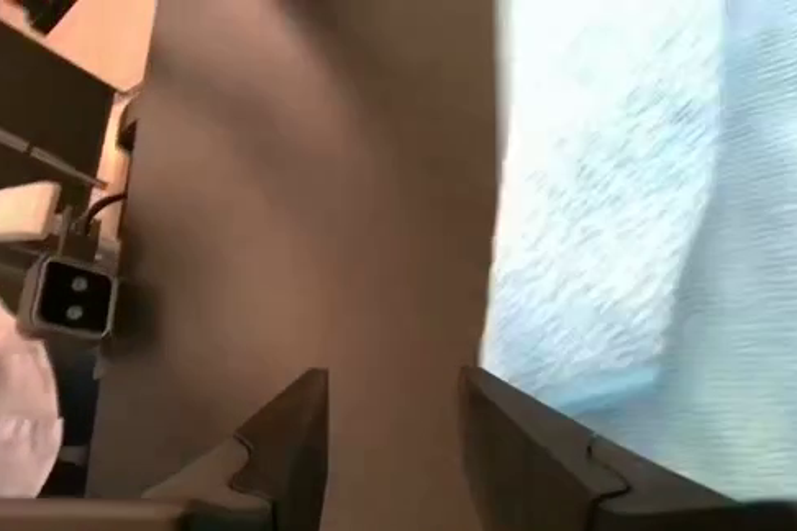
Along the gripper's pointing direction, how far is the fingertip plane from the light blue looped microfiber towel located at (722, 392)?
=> about 1.7 cm
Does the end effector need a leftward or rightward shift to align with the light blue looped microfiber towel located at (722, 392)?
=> right
